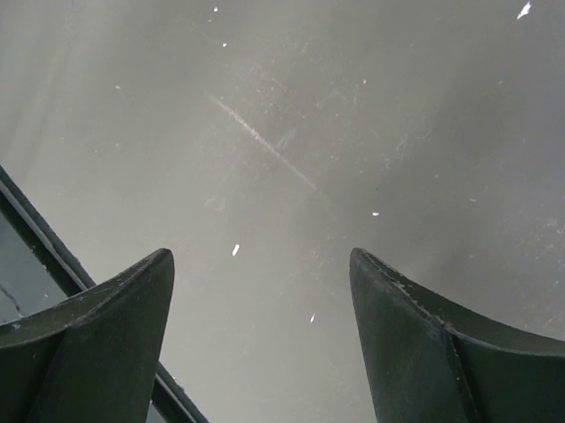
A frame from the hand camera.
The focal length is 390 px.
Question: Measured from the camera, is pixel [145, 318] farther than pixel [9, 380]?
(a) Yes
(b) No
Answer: (a) Yes

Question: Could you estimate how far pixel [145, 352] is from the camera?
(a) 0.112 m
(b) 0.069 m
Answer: (a) 0.112 m

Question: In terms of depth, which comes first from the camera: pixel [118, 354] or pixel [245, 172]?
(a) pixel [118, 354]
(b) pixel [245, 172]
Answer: (a) pixel [118, 354]

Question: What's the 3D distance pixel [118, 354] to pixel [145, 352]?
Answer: 0.022 m.

